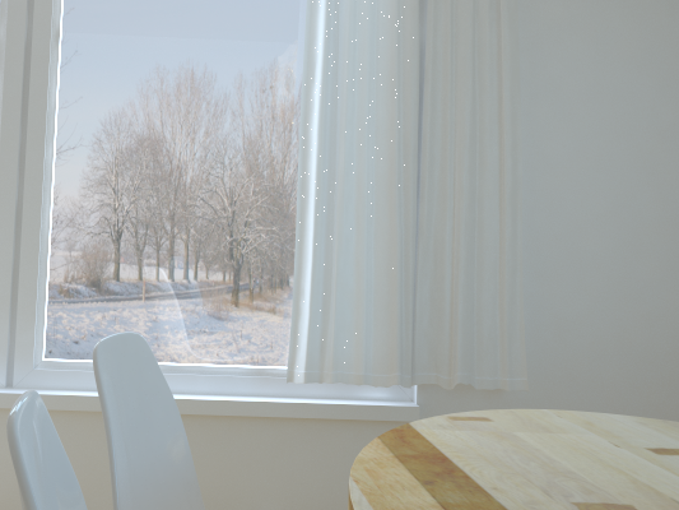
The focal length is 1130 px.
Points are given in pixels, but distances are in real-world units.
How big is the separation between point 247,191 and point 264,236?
0.16 meters

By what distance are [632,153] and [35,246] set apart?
6.79 feet

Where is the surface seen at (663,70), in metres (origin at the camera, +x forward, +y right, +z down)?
(3.99, 1.12, -0.64)

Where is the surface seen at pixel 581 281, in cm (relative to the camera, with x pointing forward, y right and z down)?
(397, 82, 8)

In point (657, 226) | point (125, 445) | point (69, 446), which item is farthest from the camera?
point (657, 226)

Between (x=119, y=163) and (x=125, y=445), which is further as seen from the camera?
(x=119, y=163)

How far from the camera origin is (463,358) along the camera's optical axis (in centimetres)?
378

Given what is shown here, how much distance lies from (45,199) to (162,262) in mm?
454

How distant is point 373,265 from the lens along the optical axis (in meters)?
3.76

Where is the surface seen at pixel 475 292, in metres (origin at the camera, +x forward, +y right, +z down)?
(3.84, 0.45, 0.12)

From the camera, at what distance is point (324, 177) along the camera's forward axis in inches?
148

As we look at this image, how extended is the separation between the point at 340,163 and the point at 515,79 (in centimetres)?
67

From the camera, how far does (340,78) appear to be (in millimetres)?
3766

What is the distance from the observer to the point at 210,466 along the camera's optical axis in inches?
150

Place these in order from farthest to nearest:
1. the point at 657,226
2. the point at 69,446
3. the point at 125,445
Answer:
the point at 657,226 → the point at 69,446 → the point at 125,445

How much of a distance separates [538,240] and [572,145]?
346 mm

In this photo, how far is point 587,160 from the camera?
3.96 m

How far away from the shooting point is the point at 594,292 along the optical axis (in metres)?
3.97

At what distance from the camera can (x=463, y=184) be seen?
3.80 metres

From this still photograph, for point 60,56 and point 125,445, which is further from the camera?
point 60,56

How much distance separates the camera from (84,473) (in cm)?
375

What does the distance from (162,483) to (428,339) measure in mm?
1685
